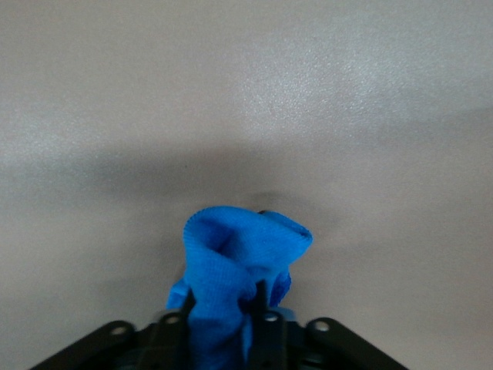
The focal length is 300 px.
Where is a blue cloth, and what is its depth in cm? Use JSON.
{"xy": [239, 248], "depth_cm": 13.6}
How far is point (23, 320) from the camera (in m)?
0.166
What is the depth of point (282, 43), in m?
0.139
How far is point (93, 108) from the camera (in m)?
0.145
